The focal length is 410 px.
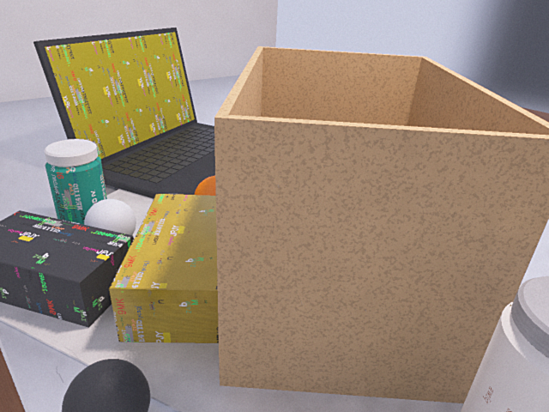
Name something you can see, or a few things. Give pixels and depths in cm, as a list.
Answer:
- ball (111, 216): 45.7 cm
- box (170, 275): 35.0 cm
- jar (75, 178): 46.6 cm

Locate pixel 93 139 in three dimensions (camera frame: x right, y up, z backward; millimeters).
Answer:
(-290, 107, -653)

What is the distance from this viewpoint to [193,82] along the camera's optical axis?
1.303 m

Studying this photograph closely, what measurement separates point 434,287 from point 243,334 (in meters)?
0.139

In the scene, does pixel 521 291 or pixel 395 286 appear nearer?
pixel 521 291

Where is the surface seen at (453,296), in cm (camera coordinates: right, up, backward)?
(12.1, -6.1, -27.5)

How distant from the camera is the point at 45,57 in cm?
57.4

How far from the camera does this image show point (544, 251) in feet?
1.753

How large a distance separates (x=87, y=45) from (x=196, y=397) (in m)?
0.560

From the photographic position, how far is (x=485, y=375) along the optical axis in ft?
0.752

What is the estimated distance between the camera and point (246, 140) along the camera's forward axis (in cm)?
22.9

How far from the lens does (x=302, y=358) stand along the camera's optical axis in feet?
1.014

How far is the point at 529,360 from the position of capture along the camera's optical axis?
0.647 feet

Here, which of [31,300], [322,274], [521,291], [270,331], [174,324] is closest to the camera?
[521,291]

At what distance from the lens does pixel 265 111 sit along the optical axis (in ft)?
1.696

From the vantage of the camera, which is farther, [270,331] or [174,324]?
[174,324]

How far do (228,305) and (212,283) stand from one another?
0.195 feet

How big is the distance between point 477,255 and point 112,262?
314mm
